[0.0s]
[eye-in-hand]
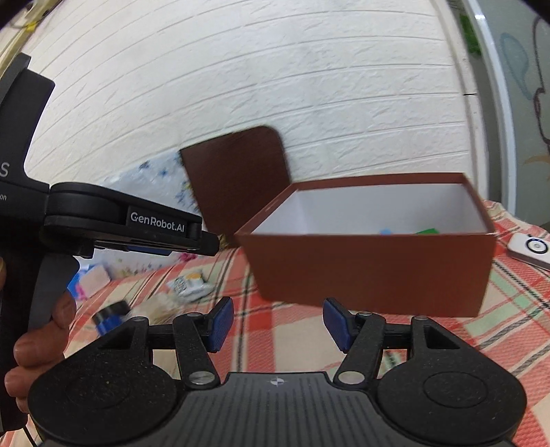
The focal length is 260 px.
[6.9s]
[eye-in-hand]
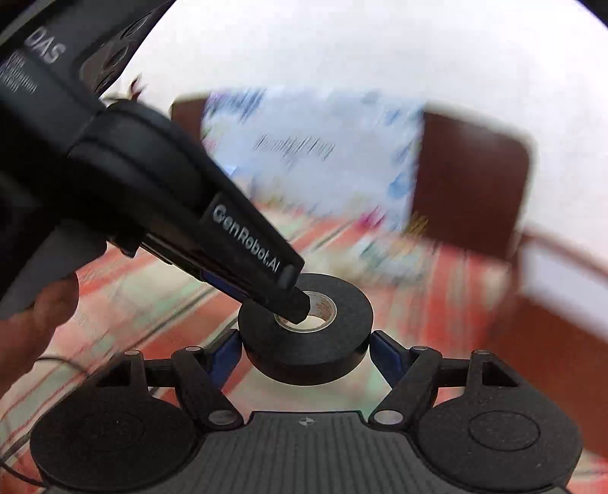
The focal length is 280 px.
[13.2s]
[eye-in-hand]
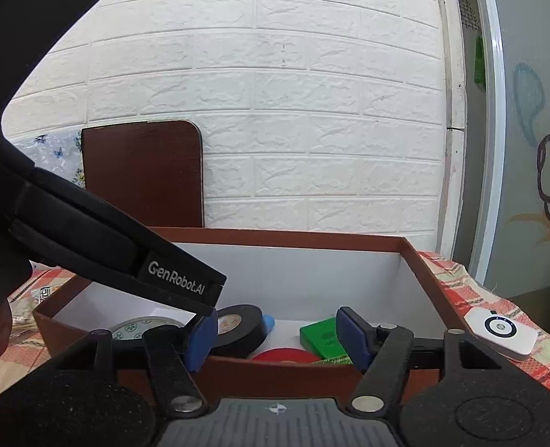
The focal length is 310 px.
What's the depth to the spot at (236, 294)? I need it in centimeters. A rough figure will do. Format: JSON {"value_cm": 34}
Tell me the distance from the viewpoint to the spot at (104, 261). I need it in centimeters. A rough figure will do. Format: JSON {"value_cm": 7}
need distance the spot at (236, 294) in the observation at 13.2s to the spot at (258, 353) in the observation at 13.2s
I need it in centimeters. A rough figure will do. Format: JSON {"value_cm": 8}
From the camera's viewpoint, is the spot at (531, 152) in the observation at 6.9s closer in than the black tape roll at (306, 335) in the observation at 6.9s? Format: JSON {"value": false}
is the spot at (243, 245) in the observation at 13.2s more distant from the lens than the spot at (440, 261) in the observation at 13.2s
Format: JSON {"value": false}
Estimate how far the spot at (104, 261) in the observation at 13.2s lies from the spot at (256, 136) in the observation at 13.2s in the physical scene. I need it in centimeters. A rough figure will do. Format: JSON {"value_cm": 47}
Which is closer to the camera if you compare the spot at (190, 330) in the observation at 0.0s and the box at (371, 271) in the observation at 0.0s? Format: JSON {"value": "spot at (190, 330) in the observation at 0.0s"}
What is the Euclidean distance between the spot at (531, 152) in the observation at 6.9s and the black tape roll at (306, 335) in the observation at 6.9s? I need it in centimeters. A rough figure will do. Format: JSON {"value_cm": 50}
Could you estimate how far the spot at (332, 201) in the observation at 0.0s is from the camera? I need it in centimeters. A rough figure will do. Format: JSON {"value_cm": 43}
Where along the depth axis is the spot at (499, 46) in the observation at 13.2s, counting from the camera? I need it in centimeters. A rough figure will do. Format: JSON {"value_cm": 49}
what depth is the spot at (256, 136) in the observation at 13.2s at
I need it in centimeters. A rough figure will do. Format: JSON {"value_cm": 51}
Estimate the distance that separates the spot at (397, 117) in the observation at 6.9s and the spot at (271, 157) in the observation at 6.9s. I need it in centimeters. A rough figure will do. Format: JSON {"value_cm": 27}
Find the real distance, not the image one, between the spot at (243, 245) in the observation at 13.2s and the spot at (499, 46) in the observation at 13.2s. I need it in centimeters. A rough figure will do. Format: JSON {"value_cm": 72}
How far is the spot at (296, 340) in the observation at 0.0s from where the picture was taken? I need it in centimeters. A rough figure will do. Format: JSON {"value_cm": 31}
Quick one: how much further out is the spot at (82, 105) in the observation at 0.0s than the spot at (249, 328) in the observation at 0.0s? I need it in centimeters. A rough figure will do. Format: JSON {"value_cm": 8}
